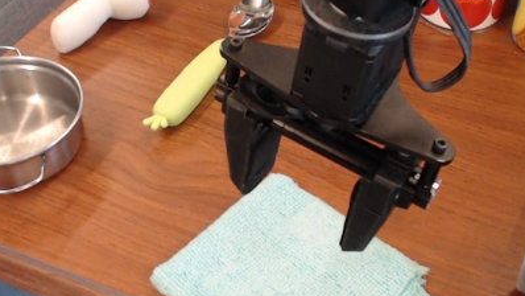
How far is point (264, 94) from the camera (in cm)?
33.1
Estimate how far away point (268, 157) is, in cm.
36.2
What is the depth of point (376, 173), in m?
0.31
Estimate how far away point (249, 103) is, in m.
0.32
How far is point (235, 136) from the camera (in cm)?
33.5
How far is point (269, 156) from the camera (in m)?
0.36
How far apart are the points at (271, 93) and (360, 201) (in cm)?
6.0
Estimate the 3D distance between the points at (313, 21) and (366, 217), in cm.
8.7
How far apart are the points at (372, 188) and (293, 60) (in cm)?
6.1
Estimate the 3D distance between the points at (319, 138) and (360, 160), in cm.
1.9
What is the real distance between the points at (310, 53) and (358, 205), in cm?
6.6
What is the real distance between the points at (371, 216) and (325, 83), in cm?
5.8
